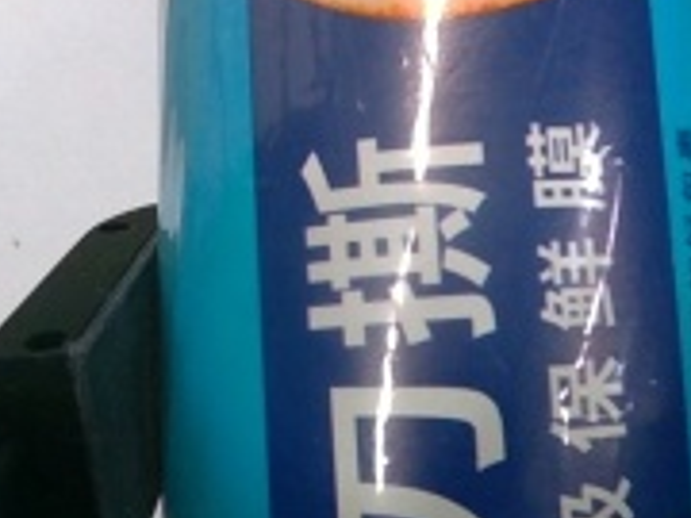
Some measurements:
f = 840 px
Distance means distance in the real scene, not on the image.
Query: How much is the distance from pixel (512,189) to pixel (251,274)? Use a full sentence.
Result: The direct distance between pixel (512,189) and pixel (251,274) works out to 25 millimeters.
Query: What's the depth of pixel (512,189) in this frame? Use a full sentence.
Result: Pixel (512,189) sits 73 millimeters from the camera.
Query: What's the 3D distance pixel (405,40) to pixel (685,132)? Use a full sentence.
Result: The distance from pixel (405,40) to pixel (685,132) is 27 millimeters.
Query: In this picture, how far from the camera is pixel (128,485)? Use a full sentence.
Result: The estimated depth of pixel (128,485) from the camera is 86 millimeters.
